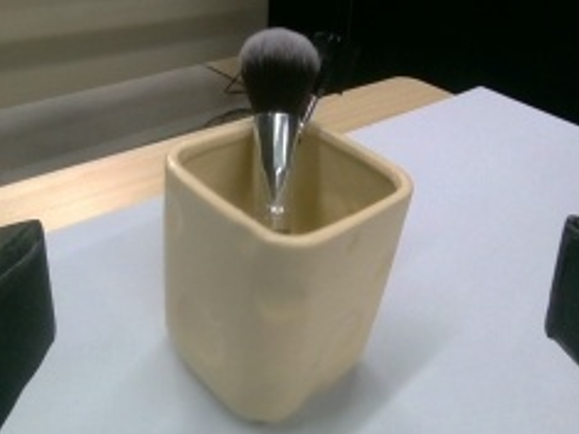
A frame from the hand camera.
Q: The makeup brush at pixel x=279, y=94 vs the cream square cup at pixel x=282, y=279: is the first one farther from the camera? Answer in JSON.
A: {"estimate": true}
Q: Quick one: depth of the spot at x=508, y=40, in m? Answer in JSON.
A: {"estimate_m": 1.128}
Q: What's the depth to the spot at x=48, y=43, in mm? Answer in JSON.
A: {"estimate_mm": 1330}
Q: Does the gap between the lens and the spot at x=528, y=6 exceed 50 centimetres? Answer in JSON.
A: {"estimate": true}
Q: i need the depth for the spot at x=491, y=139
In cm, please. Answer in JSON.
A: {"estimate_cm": 51.6}
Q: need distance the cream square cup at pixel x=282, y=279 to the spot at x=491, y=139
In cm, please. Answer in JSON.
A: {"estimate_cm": 39.6}
